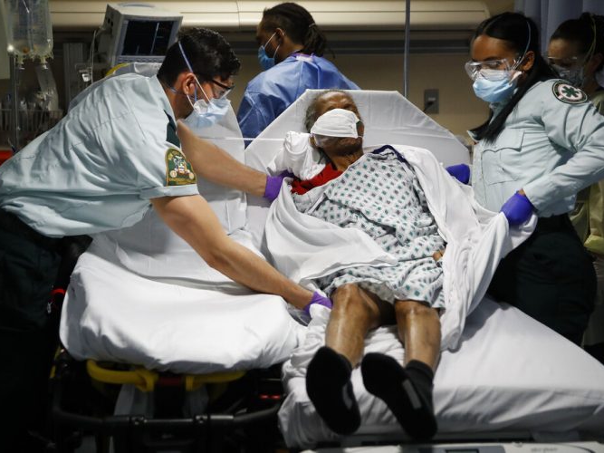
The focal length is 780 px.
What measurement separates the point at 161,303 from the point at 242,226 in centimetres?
64

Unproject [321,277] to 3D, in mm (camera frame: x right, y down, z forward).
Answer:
(61, 157, 2401)

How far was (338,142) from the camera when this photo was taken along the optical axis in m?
2.81

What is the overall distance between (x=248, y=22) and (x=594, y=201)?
2.50 metres

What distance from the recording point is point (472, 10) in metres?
4.88

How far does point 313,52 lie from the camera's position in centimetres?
370

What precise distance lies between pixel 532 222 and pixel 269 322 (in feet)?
3.08

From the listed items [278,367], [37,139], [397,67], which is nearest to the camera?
[278,367]

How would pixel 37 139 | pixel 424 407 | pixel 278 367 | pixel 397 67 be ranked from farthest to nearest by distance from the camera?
pixel 397 67
pixel 37 139
pixel 278 367
pixel 424 407

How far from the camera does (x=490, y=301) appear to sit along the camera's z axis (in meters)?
2.55

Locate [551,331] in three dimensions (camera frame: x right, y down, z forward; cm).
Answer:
(73, 31, 230)

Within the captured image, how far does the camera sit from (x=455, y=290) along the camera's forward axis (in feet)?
7.48

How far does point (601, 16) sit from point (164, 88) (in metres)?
1.73

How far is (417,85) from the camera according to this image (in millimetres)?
5158

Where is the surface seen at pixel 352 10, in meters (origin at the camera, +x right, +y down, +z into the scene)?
(0.31, -1.31, 4.77)

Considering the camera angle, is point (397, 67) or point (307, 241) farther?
point (397, 67)

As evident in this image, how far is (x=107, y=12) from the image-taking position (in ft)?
11.7

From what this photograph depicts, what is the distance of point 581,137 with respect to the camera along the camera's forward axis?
2.44 m

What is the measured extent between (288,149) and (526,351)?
3.72 feet

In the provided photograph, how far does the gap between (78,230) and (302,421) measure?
3.05 feet

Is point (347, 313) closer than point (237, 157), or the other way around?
point (347, 313)

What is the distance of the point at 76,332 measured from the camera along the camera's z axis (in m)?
2.02

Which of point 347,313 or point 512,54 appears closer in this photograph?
point 347,313
